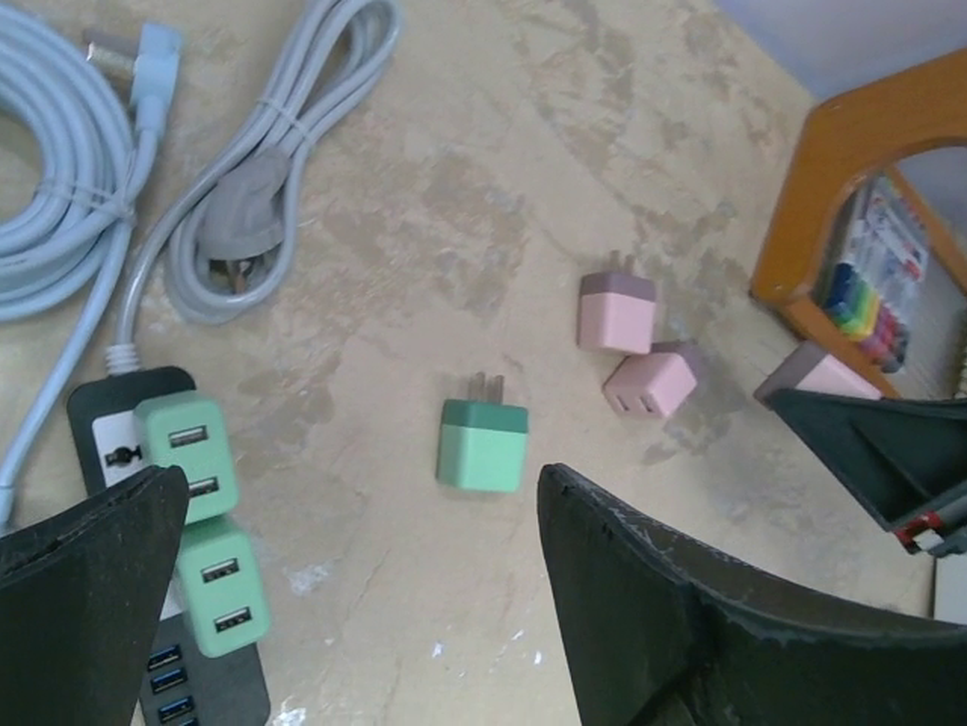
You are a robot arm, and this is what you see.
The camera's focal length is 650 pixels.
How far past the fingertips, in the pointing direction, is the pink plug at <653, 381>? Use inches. Approximately 6.7 inches
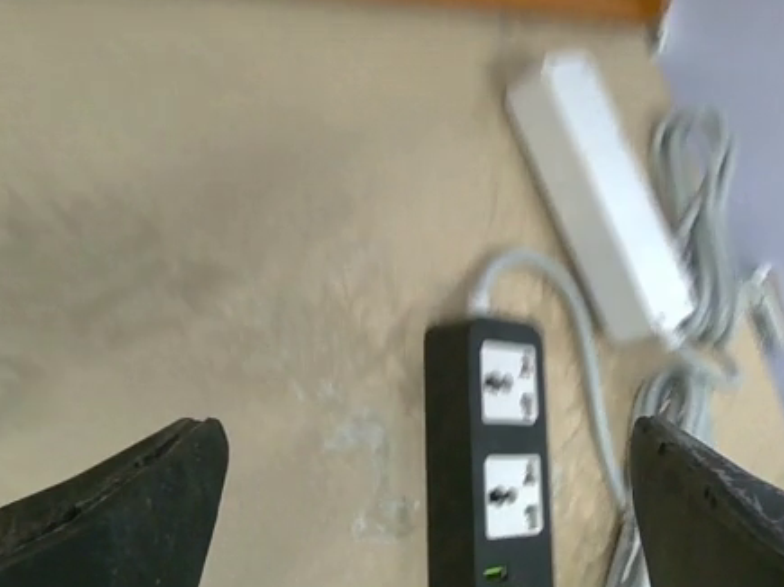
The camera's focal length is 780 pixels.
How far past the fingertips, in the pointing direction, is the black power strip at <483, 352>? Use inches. Approximately 5.4 inches
